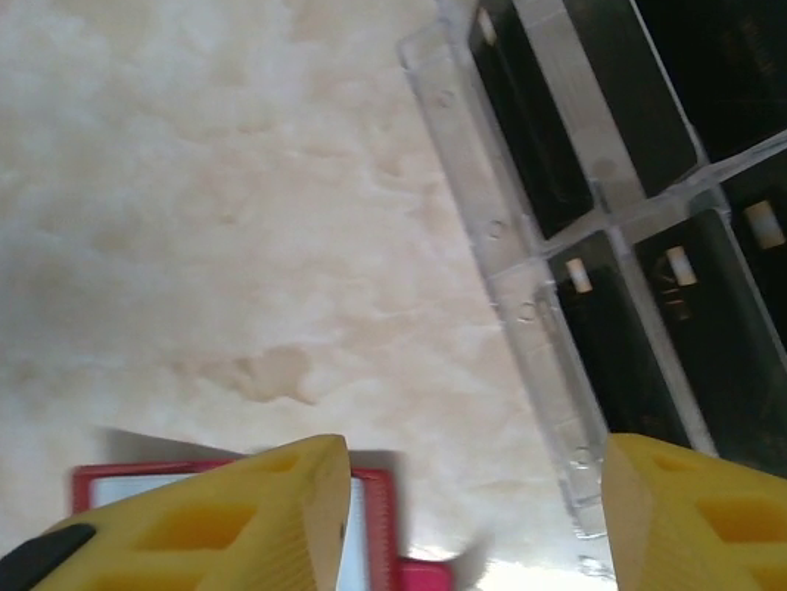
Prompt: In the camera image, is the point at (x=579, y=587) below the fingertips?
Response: yes

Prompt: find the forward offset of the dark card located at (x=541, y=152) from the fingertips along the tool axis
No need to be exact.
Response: 11 centimetres

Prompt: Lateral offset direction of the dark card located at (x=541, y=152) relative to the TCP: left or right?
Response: right

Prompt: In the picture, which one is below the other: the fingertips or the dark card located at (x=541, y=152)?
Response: the fingertips

